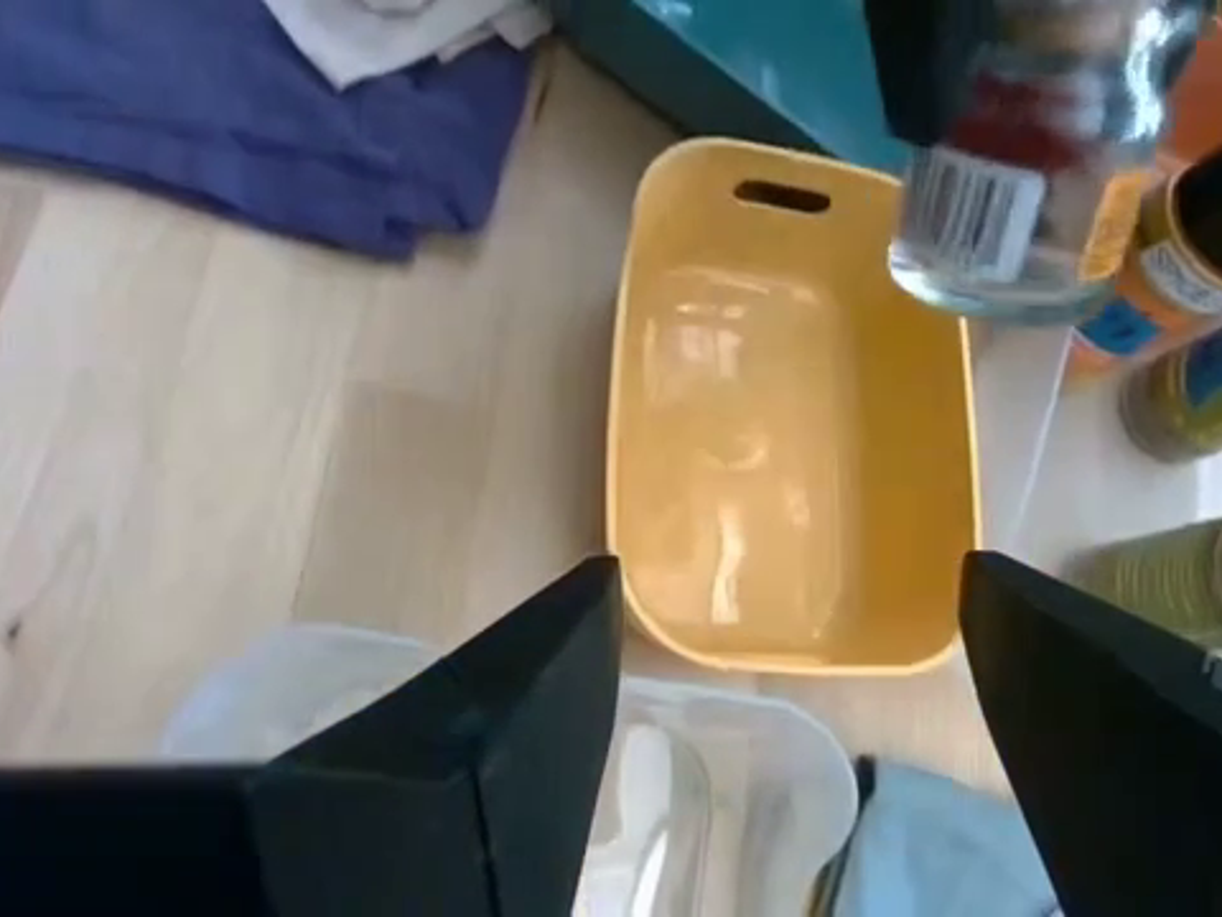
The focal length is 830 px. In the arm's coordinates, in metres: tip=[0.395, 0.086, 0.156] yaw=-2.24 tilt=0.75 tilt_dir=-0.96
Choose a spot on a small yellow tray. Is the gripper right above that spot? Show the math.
Small yellow tray: pixel (782, 485)
Going straight down, the gripper lands at: (608, 687)
Gap right in the picture ≈ 0.056 m
Gap up in the picture ≈ 0.069 m
Picture right, in the arm's axes = (cos(yaw), sin(yaw)) = (cos(-2.24), sin(-2.24)) = (-0.620, -0.784)
Picture up, in the arm's axes = (-sin(yaw), cos(yaw)) = (0.784, -0.620)
Move = gap right · picture right + gap up · picture up = 0.056 · (-0.620, -0.784) + 0.069 · (0.784, -0.620) = (0.019, -0.087) m
Goal = tip + move = (0.395, 0.086) + (0.019, -0.087) = (0.414, -0.001) m
Distance to move = √(0.019² + (-0.087)²) = 0.089 m
Lined up (within 0.02 m)? 0.089 ≥ 0.02, so no
